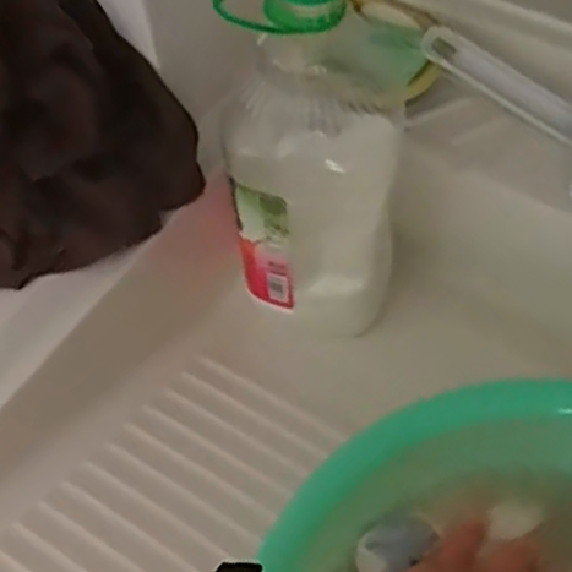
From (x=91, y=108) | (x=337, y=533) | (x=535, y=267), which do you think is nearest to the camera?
(x=337, y=533)

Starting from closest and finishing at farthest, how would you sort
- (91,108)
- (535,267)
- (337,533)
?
(337,533) < (91,108) < (535,267)

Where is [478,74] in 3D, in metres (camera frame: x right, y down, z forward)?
(0.150, -0.163, 0.668)

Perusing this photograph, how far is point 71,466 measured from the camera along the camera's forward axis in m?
0.582

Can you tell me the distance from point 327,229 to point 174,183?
4.75 inches

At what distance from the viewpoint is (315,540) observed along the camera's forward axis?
49.6cm

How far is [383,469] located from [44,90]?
326 mm

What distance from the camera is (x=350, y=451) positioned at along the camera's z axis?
1.672 ft

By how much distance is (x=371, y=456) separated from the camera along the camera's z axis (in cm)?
51.3

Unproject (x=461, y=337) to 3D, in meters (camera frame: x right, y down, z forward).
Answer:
(0.142, 0.042, 0.678)

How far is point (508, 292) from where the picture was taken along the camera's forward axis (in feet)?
2.158

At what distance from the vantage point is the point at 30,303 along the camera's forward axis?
1.939 ft

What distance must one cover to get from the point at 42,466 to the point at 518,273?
0.380 m

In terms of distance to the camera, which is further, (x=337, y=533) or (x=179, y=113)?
(x=179, y=113)

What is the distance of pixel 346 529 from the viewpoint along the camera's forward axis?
0.510 metres

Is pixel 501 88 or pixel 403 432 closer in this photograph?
pixel 403 432

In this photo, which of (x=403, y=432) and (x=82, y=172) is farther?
(x=82, y=172)

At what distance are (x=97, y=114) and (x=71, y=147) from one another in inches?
1.18

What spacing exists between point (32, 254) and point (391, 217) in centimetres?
27.6

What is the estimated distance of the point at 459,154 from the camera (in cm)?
66.0

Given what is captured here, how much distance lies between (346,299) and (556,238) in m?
0.166

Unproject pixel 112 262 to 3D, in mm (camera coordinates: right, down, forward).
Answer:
(-124, -16, 615)

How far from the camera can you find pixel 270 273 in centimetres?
63.1
